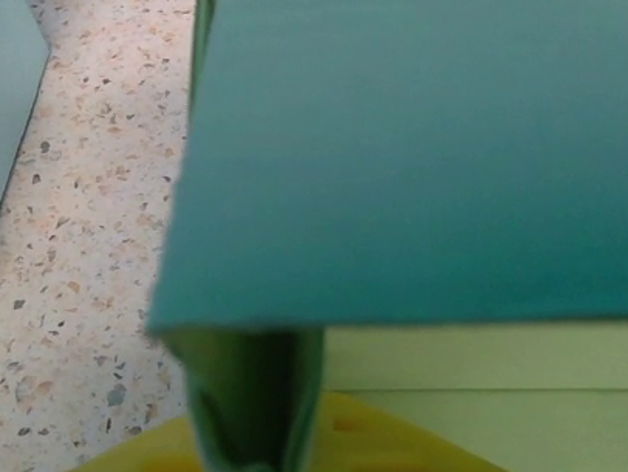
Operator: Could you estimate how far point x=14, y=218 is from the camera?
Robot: 7 inches
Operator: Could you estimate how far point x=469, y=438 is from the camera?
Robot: 5 inches
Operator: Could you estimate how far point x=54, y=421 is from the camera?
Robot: 5 inches
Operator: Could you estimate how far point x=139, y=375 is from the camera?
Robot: 6 inches
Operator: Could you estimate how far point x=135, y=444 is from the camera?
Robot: 3 inches
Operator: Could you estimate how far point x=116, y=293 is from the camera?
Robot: 6 inches
